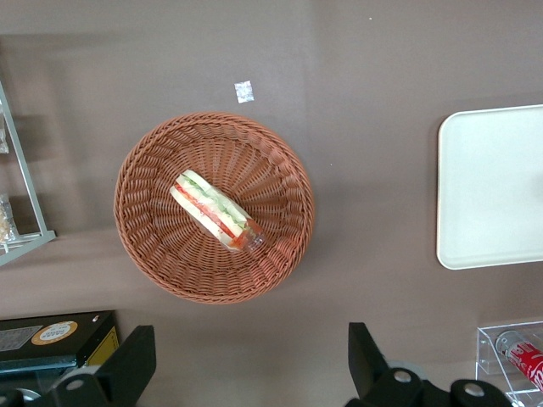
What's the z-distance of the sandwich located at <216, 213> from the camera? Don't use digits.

forty-four centimetres

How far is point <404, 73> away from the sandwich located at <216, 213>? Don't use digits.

thirty-five centimetres

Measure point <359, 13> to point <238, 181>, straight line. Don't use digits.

thirty-one centimetres

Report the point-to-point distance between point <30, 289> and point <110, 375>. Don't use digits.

fifty-nine centimetres

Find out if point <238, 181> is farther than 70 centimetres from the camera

no

